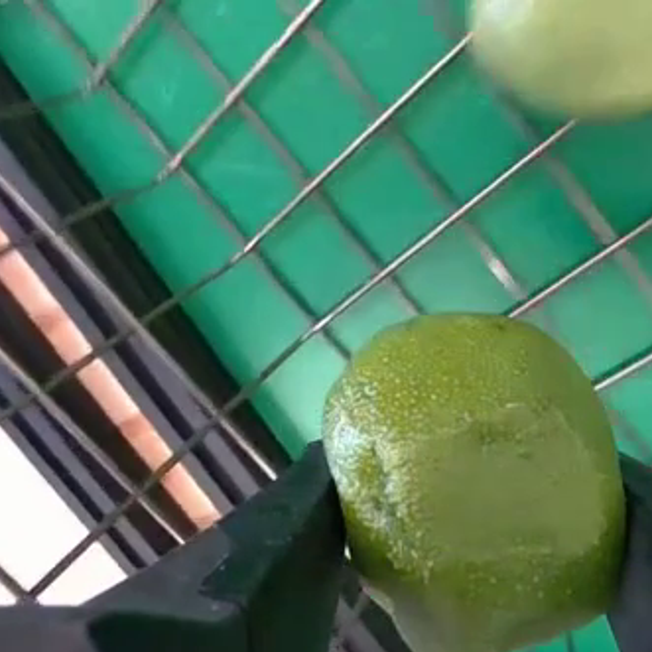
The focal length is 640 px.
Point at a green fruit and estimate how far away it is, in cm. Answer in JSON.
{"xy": [469, 444], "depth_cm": 8.2}
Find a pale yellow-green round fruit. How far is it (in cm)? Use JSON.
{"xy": [595, 58], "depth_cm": 10.1}
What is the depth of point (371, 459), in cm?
8.4
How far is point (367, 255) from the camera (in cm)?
17.5
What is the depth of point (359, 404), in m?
0.087
